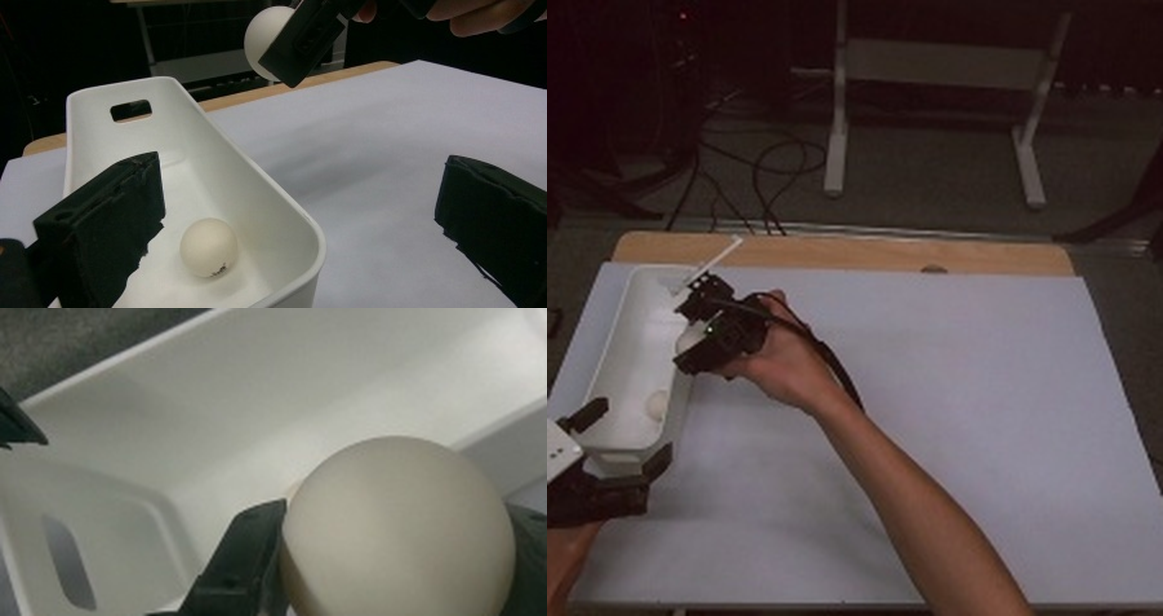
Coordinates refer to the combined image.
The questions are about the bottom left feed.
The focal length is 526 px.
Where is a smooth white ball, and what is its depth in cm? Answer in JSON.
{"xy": [398, 551], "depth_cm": 8.1}
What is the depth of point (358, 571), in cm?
8.3
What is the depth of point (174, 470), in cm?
26.2
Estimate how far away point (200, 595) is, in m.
0.07
